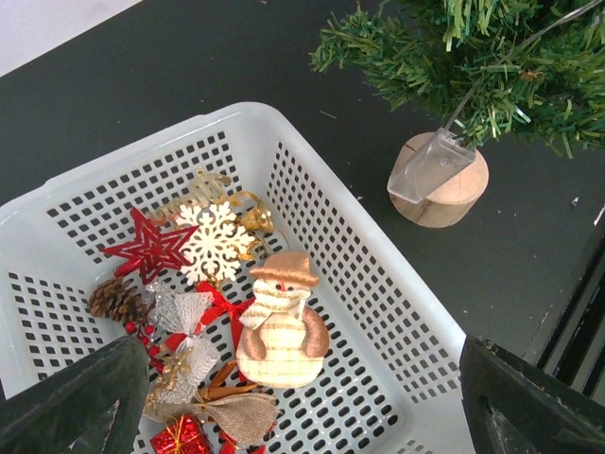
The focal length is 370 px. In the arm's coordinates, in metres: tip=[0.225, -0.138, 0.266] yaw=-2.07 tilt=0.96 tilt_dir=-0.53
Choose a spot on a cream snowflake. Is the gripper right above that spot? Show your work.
Cream snowflake: at (213, 248)
Spot straight below the gripper: (297, 415)
Gap right in the picture ≈ -0.085 m
Gap up in the picture ≈ 0.145 m
Picture right, in the arm's axes = (cos(yaw), sin(yaw)) = (cos(-2.07), sin(-2.07)) = (-0.479, -0.878)
Picture up, in the arm's axes = (-sin(yaw), cos(yaw)) = (0.878, -0.479)
Move = gap right × picture right + gap up × picture up = -0.085 × (-0.479, -0.878) + 0.145 × (0.878, -0.479) = (0.168, 0.005) m
Goal = tip + move = (0.225, -0.138) + (0.168, 0.005) = (0.393, -0.133) m
Length of the move = √(0.168² + 0.005²) = 0.168 m
Lined up (within 0.02 m)? 0.168 ≥ 0.02, so no
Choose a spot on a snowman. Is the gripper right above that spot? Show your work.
Snowman: at (285, 342)
Spot straight below the gripper: (297, 415)
Gap right in the picture ≈ -0.012 m
Gap up in the picture ≈ 0.057 m
Picture right, in the arm's axes = (cos(yaw), sin(yaw)) = (cos(-2.07), sin(-2.07)) = (-0.479, -0.878)
Picture up, in the arm's axes = (-sin(yaw), cos(yaw)) = (0.878, -0.479)
Move = gap right × picture right + gap up × picture up = -0.012 × (-0.479, -0.878) + 0.057 × (0.878, -0.479) = (0.056, -0.017) m
Goal = tip + move = (0.225, -0.138) + (0.056, -0.017) = (0.281, -0.155) m
Length of the move = √(0.056² + (-0.017)²) = 0.059 m
Lined up (within 0.02 m)? 0.059 ≥ 0.02, so no
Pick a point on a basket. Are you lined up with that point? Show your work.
Basket: at (385, 394)
Spot straight below the gripper: (297, 415)
Gap right in the picture ≈ 0.077 m
Gap up in the picture ≈ 0.017 m
Picture right, in the arm's axes = (cos(yaw), sin(yaw)) = (cos(-2.07), sin(-2.07)) = (-0.479, -0.878)
Picture up, in the arm's axes = (-sin(yaw), cos(yaw)) = (0.878, -0.479)
Move = gap right × picture right + gap up × picture up = 0.077 × (-0.479, -0.878) + 0.017 × (0.878, -0.479) = (-0.022, -0.076) m
Goal = tip + move = (0.225, -0.138) + (-0.022, -0.076) = (0.203, -0.214) m
Length of the move = √((-0.022)² + (-0.076)²) = 0.079 m
Lined up (within 0.02 m)? 0.079 ≥ 0.02, so no
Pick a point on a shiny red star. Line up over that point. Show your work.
Shiny red star: at (154, 251)
Spot straight below the gripper: (297, 415)
Gap right in the picture ≈ -0.136 m
Gap up in the picture ≈ 0.135 m
Picture right, in the arm's axes = (cos(yaw), sin(yaw)) = (cos(-2.07), sin(-2.07)) = (-0.479, -0.878)
Picture up, in the arm's axes = (-sin(yaw), cos(yaw)) = (0.878, -0.479)
Move = gap right × picture right + gap up × picture up = -0.136 × (-0.479, -0.878) + 0.135 × (0.878, -0.479) = (0.184, 0.055) m
Goal = tip + move = (0.225, -0.138) + (0.184, 0.055) = (0.409, -0.083) m
Length of the move = √(0.184² + 0.055²) = 0.192 m
Lined up before moving (within 0.02 m)? 0.192 ≥ 0.02, so no
